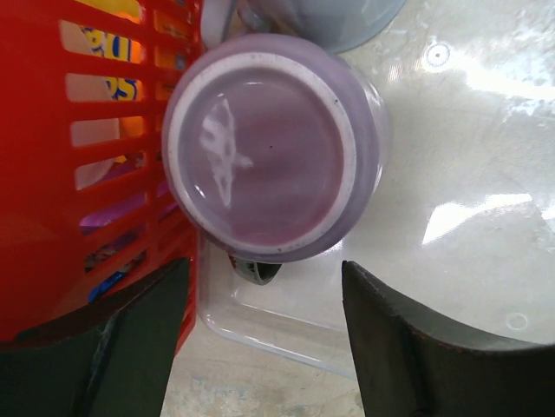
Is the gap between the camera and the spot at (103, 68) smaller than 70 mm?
no

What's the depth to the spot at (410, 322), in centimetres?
8.0 cm from the camera.

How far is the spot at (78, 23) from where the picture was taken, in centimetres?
It's 10.4 cm away.

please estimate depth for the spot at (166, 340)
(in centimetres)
Maybe 11.5 cm.

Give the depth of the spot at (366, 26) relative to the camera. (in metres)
Approximately 0.162 m.

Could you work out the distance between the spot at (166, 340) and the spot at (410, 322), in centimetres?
It comes to 8.1 cm.

